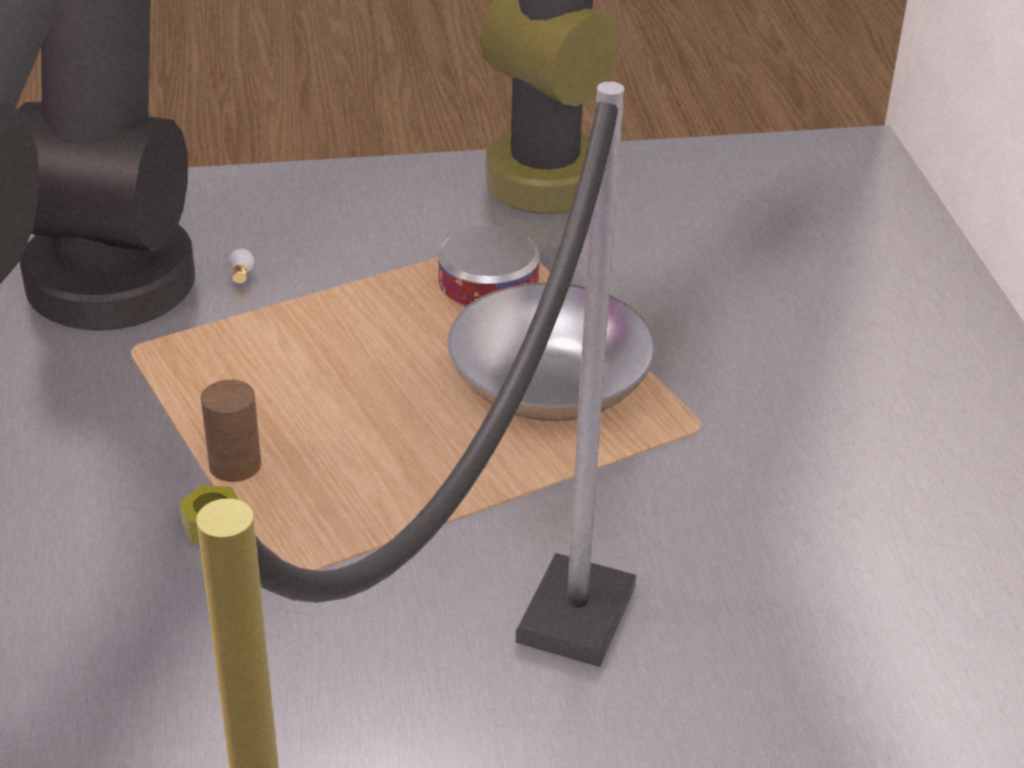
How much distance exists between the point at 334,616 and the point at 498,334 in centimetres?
31.3

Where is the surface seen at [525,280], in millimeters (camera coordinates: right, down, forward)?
(11, -86, 1362)

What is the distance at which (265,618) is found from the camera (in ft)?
3.58

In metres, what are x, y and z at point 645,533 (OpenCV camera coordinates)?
(0.095, 0.106, 1.164)

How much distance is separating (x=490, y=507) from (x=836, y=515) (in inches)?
9.80

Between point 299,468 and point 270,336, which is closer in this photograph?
point 299,468

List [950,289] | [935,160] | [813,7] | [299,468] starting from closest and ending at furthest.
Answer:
[299,468], [950,289], [935,160], [813,7]

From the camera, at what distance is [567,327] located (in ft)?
4.35

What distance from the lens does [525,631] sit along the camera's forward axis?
3.505 ft

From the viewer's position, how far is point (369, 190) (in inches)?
59.87

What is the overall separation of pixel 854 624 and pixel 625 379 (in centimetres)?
27.9

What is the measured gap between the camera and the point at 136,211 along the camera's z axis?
4.185 ft

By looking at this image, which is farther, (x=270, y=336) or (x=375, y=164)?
(x=375, y=164)

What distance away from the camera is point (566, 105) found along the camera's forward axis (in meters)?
1.45

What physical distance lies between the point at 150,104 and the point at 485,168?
2.15m

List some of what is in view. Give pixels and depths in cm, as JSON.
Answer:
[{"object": "bulb", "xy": [240, 264], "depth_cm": 139.1}, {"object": "bowl", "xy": [557, 375], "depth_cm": 129.6}]

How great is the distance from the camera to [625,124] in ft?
11.50

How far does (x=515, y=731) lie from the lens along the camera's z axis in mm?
1021
